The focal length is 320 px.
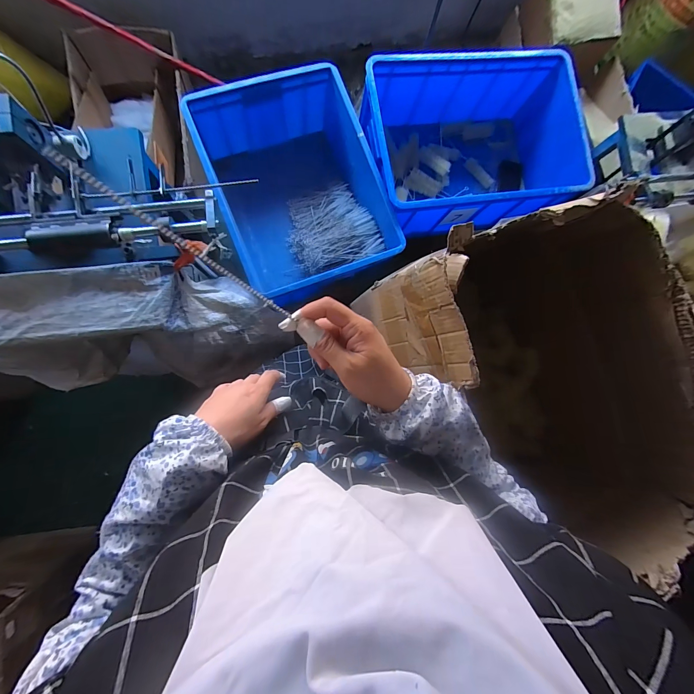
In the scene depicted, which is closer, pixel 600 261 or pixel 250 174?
pixel 600 261

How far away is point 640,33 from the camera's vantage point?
1.207 m

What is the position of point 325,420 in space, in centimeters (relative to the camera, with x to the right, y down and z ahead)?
(-2.5, 8.6, 37.7)

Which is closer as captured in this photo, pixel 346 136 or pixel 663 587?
pixel 663 587

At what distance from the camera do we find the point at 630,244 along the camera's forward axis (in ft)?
1.707

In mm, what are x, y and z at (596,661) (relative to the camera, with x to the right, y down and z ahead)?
(112, 141, 144)

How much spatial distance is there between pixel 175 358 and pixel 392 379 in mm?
690

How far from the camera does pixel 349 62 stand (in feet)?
4.600

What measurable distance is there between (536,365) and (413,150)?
75.9 centimetres

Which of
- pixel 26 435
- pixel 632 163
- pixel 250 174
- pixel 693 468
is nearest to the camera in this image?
pixel 693 468

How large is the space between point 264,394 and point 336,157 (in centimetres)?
98.1

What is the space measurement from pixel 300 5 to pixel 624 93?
1217mm

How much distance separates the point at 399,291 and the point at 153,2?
1401mm

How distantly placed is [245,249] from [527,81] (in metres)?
0.989

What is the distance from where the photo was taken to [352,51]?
4.489 ft

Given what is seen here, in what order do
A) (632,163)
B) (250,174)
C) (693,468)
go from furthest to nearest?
(250,174) → (632,163) → (693,468)

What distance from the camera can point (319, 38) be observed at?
52.92 inches

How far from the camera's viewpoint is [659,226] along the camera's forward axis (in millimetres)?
652

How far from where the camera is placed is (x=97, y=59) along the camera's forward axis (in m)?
1.068

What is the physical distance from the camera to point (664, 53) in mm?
1223

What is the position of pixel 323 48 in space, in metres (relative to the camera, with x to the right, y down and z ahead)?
(-0.102, -1.272, 1.366)

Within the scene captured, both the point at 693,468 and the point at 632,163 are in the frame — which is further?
the point at 632,163

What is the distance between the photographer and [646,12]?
1.192m
